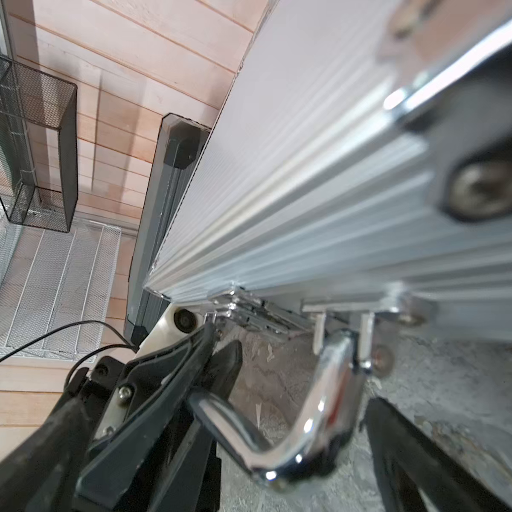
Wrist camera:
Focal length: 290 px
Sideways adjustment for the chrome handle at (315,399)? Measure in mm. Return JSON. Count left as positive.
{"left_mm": -20}

